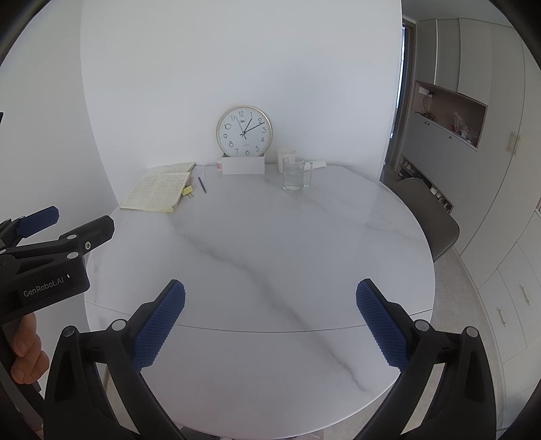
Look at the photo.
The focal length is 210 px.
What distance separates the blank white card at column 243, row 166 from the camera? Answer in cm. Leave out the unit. 88.9
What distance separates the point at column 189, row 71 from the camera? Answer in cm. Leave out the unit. 68.9
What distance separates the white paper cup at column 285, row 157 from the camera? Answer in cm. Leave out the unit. 77.6
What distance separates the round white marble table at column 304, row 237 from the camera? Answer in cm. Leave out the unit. 62.2
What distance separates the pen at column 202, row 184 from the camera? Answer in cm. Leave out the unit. 86.0
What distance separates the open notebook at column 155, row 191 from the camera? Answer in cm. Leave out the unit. 77.7
